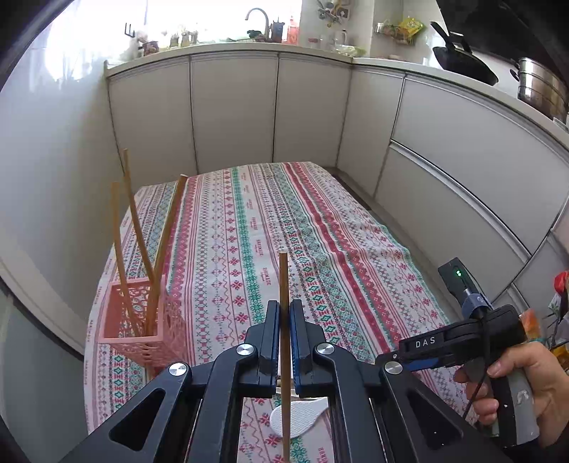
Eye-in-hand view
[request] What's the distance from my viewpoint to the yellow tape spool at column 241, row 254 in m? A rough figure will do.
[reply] I can't tell, because I don't see any yellow tape spool.
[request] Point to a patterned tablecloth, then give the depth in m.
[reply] column 320, row 232, 0.45 m
